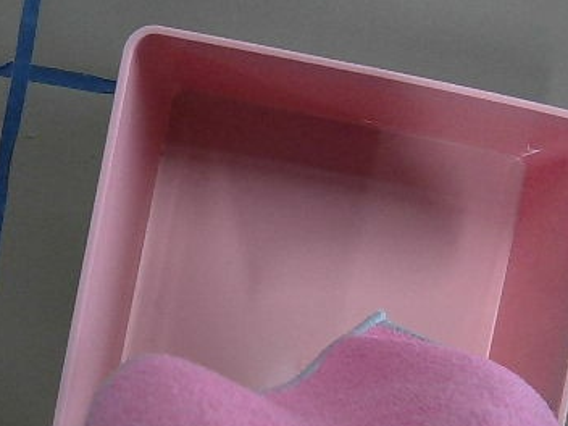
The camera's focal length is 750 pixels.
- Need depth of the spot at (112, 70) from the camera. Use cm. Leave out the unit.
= 45.7
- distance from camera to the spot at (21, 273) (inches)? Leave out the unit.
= 17.9
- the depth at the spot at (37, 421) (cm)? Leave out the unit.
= 45.5
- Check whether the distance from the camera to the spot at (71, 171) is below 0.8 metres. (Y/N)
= Y
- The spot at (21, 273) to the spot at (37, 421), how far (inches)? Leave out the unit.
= 3.6
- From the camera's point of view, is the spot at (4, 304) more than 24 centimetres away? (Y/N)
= Y
